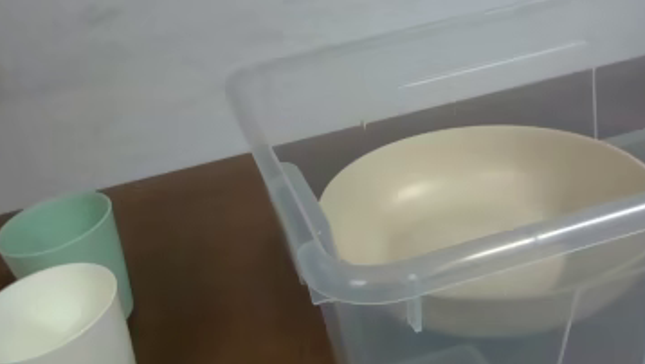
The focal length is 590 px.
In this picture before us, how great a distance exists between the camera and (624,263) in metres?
0.223

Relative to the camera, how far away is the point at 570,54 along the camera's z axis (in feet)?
1.544

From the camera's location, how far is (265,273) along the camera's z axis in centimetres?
42.9

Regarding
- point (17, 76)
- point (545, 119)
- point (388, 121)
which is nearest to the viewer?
point (388, 121)

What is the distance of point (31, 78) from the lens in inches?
21.15

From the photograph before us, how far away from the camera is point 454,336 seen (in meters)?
0.218

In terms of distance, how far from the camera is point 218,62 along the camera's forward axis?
1.911 ft

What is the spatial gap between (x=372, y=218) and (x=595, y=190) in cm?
14.2

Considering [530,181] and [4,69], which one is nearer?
[530,181]

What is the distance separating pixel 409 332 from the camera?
0.209 meters

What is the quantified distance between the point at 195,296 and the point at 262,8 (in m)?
0.300

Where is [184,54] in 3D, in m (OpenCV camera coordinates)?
(-0.135, -0.124, 0.570)

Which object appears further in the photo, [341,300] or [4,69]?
[4,69]

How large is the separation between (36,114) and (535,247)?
50.4cm

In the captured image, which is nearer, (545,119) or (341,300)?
(341,300)

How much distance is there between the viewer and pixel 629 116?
510mm

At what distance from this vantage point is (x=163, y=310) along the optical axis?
1.323ft

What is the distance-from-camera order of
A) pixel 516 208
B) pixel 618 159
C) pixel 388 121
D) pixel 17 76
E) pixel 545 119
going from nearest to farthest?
pixel 618 159 → pixel 516 208 → pixel 388 121 → pixel 545 119 → pixel 17 76

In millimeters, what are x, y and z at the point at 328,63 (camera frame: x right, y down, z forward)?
(4, -83, 419)

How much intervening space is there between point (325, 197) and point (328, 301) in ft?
0.645

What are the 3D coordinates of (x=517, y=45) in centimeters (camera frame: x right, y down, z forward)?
(14.6, -10.2, 45.5)

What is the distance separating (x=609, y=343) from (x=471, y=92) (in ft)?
0.821

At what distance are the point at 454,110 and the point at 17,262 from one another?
328 mm
